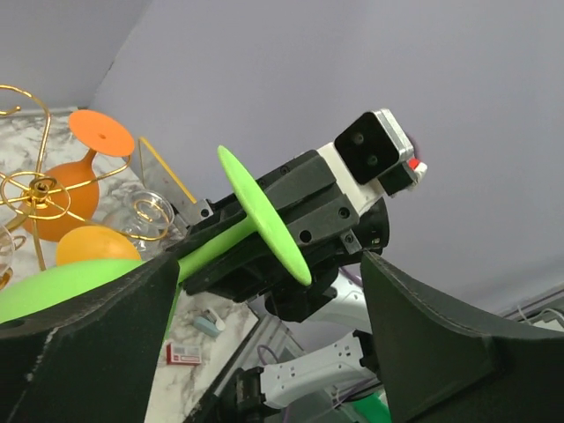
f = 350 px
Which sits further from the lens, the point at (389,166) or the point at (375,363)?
the point at (375,363)
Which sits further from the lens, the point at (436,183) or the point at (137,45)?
the point at (137,45)
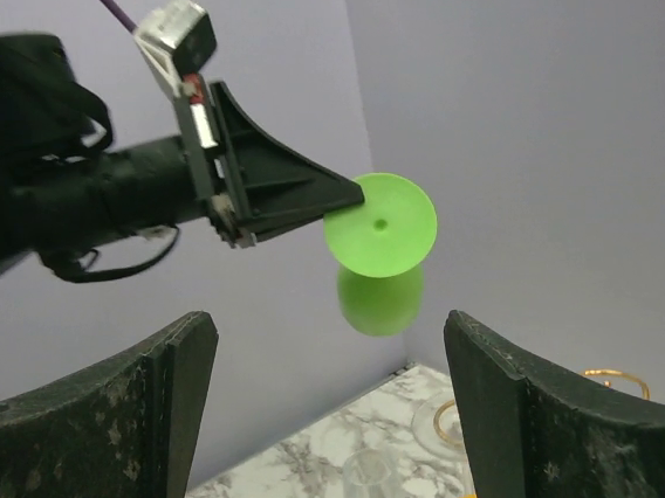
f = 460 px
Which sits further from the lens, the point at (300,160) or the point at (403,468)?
the point at (403,468)
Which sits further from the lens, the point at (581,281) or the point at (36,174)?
the point at (581,281)
